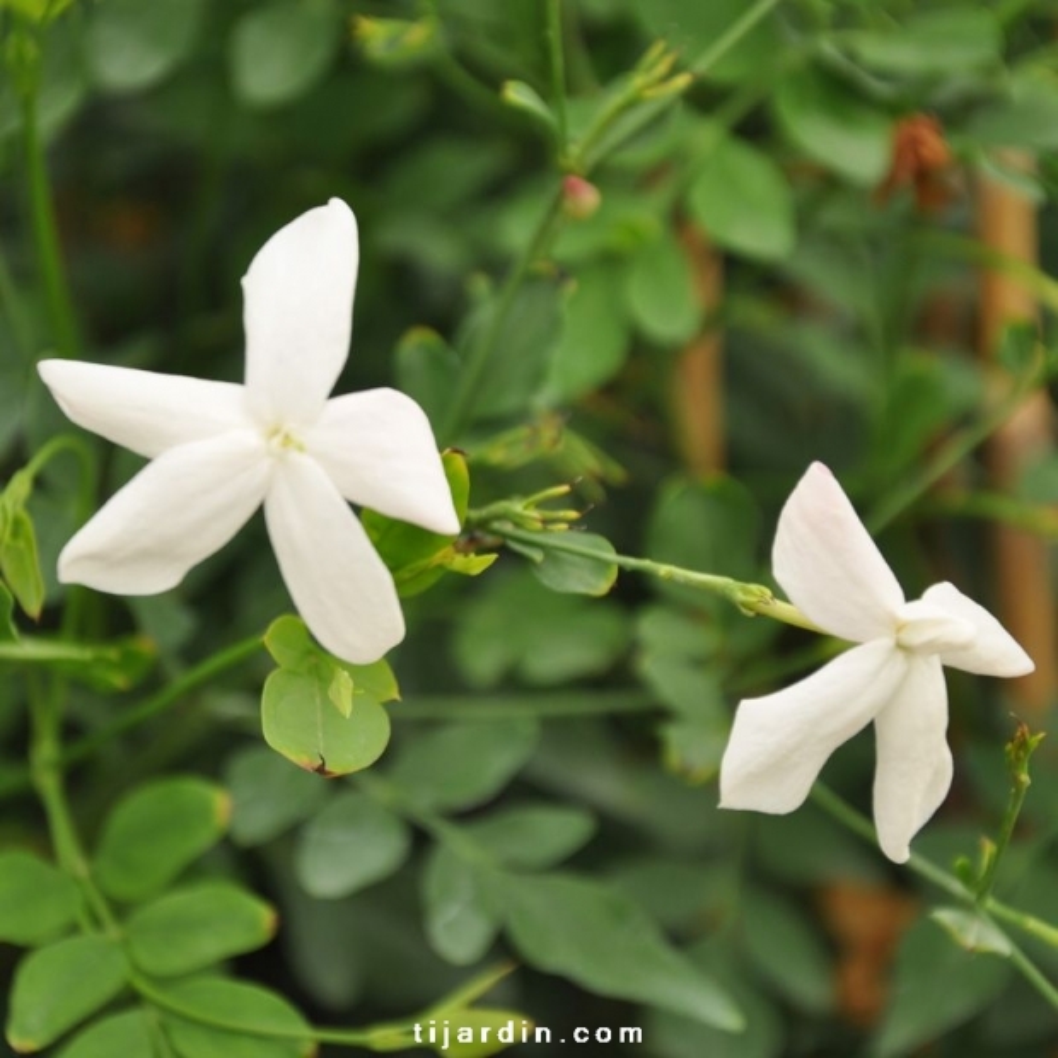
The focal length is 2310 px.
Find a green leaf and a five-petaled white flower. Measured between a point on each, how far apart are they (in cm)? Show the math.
Green leaf: at (608, 947), depth ≈ 25.1 cm
Five-petaled white flower: at (265, 451), depth ≈ 19.0 cm
Offset in the image plane ≈ 6.0 cm
Depth offset = 25.1 - 19.0 = 6.1 cm
Straight-line distance = √(offset in the image plane² + depth offset²) = √(6.0² + 6.1²) = 8.6 cm
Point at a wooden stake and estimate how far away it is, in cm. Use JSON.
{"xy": [1019, 437], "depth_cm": 32.4}
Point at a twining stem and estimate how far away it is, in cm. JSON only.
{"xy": [659, 570], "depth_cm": 19.6}
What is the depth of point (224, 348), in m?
0.326
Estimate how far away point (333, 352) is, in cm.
19.0
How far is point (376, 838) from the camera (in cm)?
25.6
